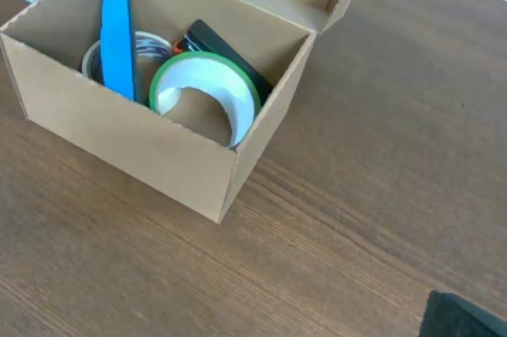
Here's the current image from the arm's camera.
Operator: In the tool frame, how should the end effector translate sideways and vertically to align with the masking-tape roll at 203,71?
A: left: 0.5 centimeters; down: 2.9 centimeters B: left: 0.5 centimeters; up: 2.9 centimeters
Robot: A: left: 0.5 centimeters; down: 2.9 centimeters
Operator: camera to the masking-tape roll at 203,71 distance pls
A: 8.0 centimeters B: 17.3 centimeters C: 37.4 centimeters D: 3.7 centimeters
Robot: C: 37.4 centimeters
